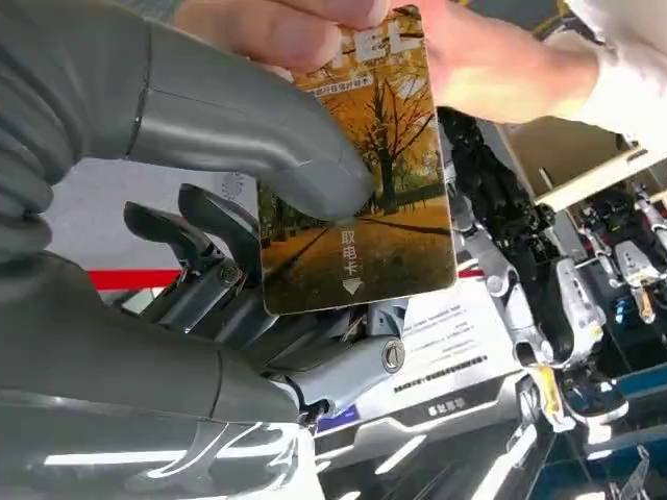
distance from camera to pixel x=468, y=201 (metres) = 1.87
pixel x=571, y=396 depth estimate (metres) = 1.70
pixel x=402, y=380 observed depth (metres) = 8.19
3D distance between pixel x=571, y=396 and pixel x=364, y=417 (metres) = 7.51
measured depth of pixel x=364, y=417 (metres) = 8.71
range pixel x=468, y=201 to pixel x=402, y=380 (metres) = 6.88
